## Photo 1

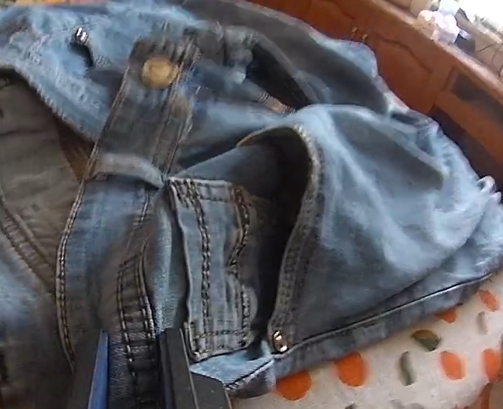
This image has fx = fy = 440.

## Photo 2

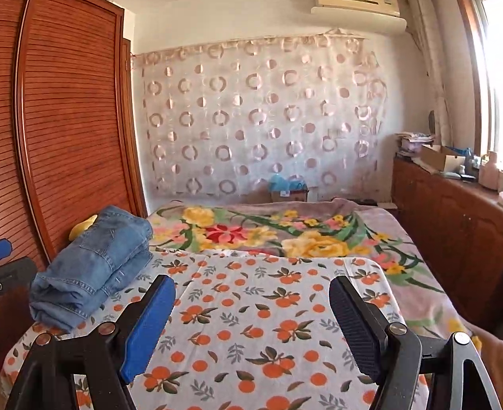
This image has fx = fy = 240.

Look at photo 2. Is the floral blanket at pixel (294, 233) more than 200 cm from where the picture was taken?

no

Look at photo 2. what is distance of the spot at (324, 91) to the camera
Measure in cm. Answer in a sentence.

The estimated depth of the spot at (324, 91) from the camera is 183 cm.

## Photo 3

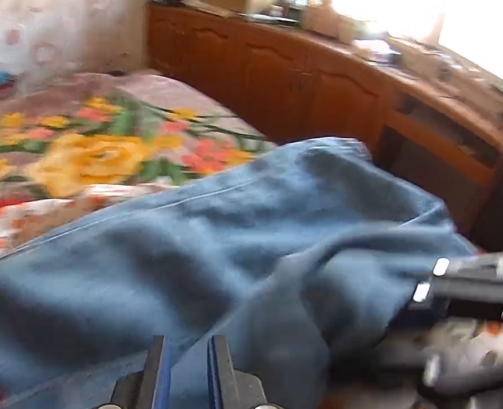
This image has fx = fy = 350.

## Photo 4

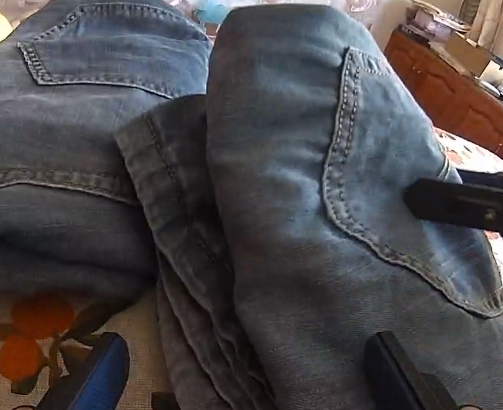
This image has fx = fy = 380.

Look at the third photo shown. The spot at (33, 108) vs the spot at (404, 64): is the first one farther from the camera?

no

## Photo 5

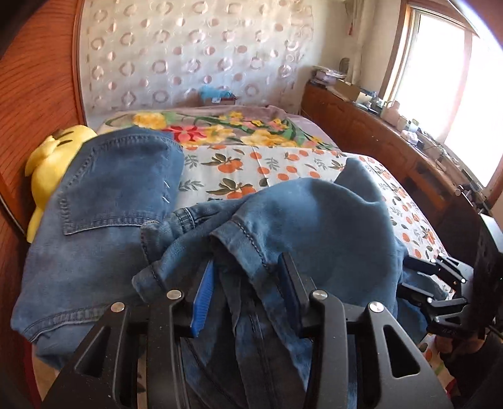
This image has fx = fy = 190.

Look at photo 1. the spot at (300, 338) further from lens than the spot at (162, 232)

yes

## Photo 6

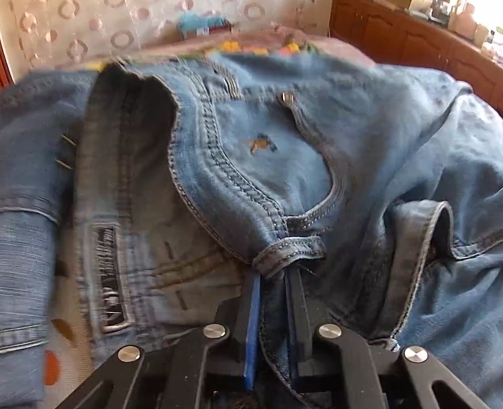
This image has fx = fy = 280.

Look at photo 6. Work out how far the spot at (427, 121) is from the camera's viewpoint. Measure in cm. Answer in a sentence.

The distance between the lens and the spot at (427, 121) is 18 cm.

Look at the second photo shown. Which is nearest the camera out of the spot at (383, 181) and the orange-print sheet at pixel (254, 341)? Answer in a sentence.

Between the spot at (383, 181) and the orange-print sheet at pixel (254, 341), the one that comes first in depth is the orange-print sheet at pixel (254, 341).

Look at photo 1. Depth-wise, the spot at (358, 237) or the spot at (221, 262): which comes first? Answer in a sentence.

Out of the spot at (358, 237) and the spot at (221, 262), closest to the camera is the spot at (221, 262).

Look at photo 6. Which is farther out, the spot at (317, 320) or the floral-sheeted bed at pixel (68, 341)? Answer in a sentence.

Of the spot at (317, 320) and the floral-sheeted bed at pixel (68, 341), the one farther from the camera is the floral-sheeted bed at pixel (68, 341).

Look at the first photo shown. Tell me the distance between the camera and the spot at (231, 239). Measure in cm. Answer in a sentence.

Relative to the camera, the spot at (231, 239) sits at a depth of 17 cm.

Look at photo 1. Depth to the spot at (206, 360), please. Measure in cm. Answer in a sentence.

The camera depth at the spot at (206, 360) is 14 cm.

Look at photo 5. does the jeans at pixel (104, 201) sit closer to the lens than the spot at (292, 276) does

no

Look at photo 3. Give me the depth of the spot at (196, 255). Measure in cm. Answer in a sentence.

From the look of it, the spot at (196, 255) is 19 cm from the camera.

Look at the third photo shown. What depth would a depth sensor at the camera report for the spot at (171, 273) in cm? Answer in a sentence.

Looking through the camera, the spot at (171, 273) is about 18 cm away.

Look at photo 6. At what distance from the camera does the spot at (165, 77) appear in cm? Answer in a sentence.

The image puts the spot at (165, 77) at a depth of 15 cm.

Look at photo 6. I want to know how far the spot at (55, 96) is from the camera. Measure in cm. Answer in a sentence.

The spot at (55, 96) lies at roughly 16 cm from the camera.

